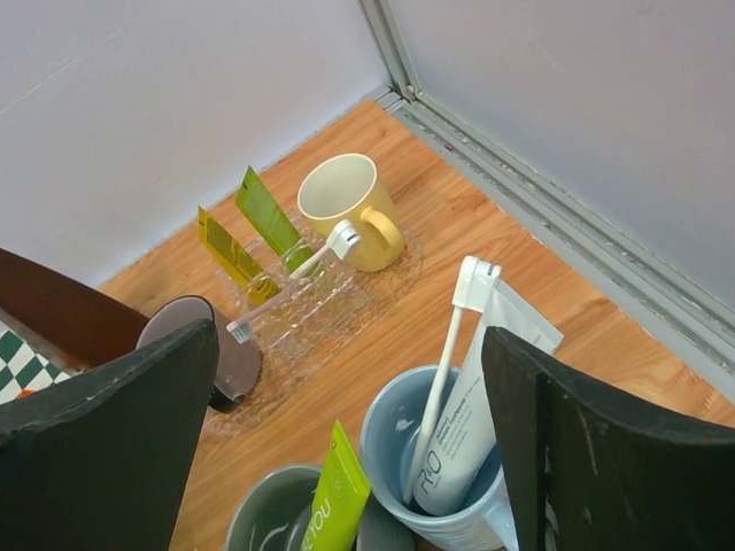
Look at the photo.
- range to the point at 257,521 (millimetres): 310
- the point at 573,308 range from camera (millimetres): 413
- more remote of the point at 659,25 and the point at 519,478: point at 659,25
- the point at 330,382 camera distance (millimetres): 463
